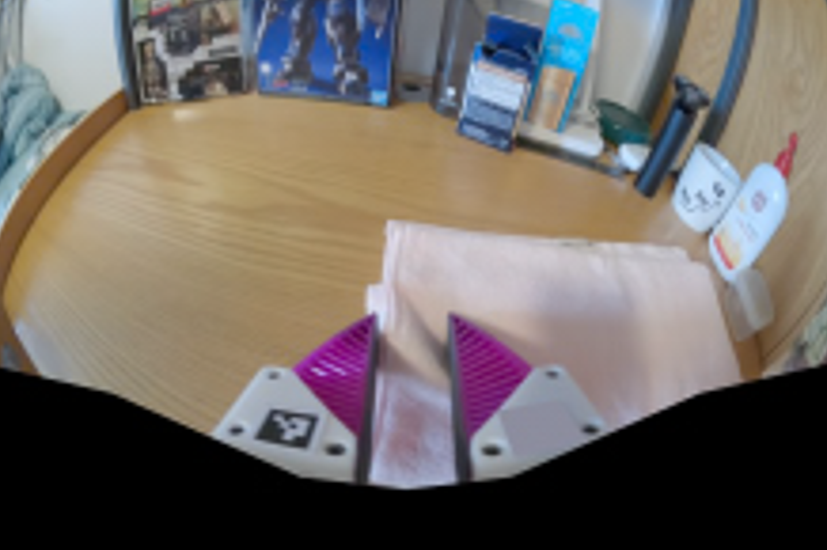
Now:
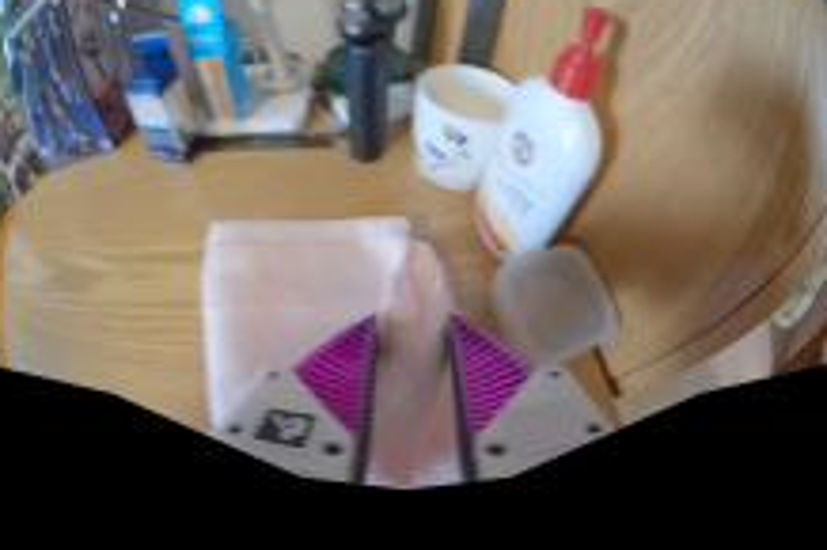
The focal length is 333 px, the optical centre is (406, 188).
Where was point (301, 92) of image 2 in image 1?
[594, 128]
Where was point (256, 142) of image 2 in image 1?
[562, 155]
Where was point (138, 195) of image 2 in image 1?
[451, 161]
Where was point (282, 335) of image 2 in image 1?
[679, 289]
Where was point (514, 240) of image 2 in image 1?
[740, 260]
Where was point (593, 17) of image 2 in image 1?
[794, 135]
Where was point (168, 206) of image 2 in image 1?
[500, 182]
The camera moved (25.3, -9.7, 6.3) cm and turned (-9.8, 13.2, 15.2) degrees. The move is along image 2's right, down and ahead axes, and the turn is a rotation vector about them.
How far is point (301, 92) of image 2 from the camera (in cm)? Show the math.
Same point in image 1: (594, 128)
Lens distortion: too large to triangulate
Depth by eye ≈ 36.9 cm
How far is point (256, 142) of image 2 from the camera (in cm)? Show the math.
Same point in image 1: (562, 155)
Lens distortion: too large to triangulate
Depth by eye ≈ 34.5 cm
